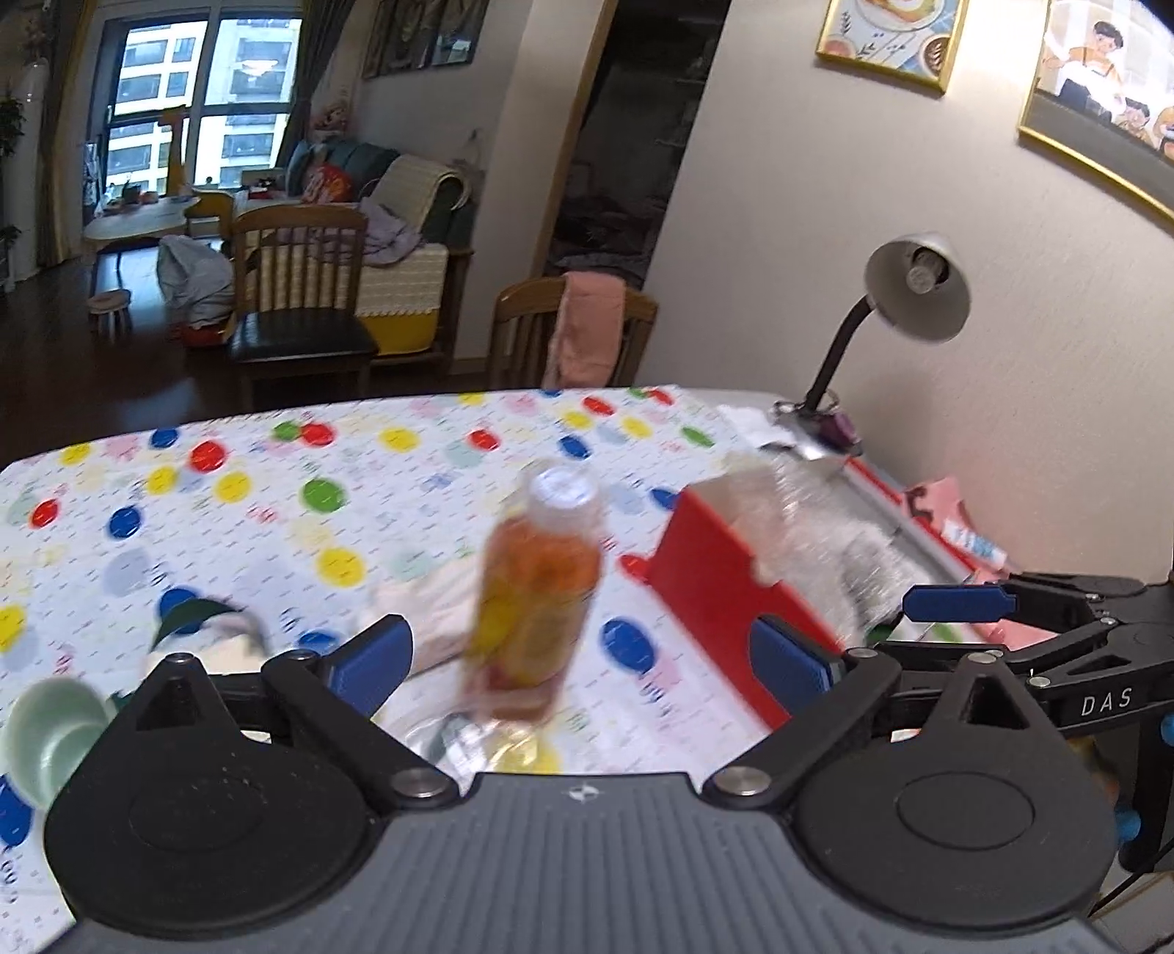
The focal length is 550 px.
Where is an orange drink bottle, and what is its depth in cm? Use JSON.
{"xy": [536, 588], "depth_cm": 26.0}
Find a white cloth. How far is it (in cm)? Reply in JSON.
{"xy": [441, 599], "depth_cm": 36.5}
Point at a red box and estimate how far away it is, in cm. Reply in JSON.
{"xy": [723, 580], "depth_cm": 40.1}
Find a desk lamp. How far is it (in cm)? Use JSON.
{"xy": [910, 294], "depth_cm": 54.9}
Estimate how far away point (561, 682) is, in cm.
31.5
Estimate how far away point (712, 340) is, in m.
1.147
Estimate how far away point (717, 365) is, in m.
1.154
